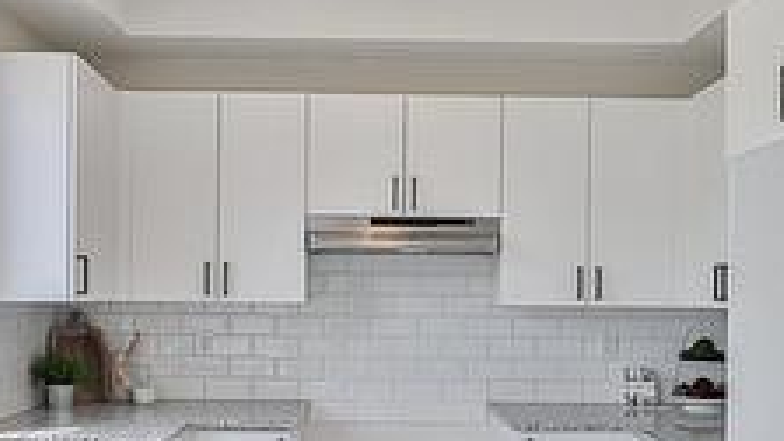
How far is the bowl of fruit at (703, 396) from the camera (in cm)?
434.4
